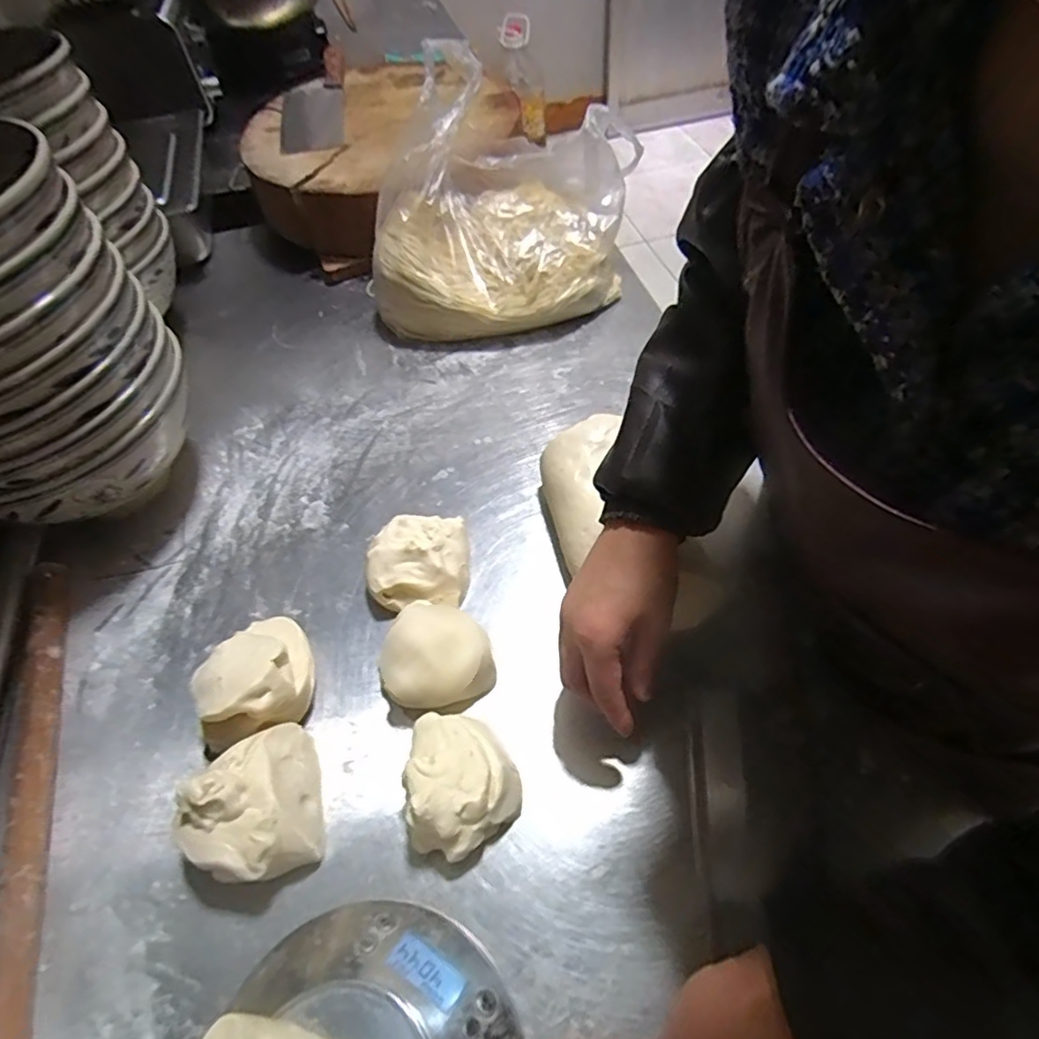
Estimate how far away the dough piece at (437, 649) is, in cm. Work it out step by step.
Opposite edges: (378, 664), (495, 664)
Real size ≈ 9.7 cm
Size in the image = 495 - 378 = 117 px
Focal length ≈ 610 px
Distance from the camera = focal length × real size / size in the image = 610 × 9.7 / 117 = 50.6 cm
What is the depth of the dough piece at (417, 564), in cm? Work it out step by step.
Opposite edges: (365, 564), (470, 564)
Real size ≈ 9.5 cm
Size in the image = 470 - 365 = 105 px
Distance from the camera = focal length × real size / size in the image = 610 × 9.5 / 105 = 55.2 cm
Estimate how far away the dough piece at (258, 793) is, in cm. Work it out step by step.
Opposite edges: (263, 730), (263, 882)
Real size ≈ 10.7 cm
Size in the image = 882 - 730 = 152 px
Distance from the camera = focal length × real size / size in the image = 610 × 10.7 / 152 = 42.9 cm
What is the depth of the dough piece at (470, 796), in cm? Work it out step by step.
Opposite edges: (457, 714), (457, 863)
Real size ≈ 10.6 cm
Size in the image = 863 - 714 = 149 px
Distance from the camera = focal length × real size / size in the image = 610 × 10.6 / 149 = 43.4 cm
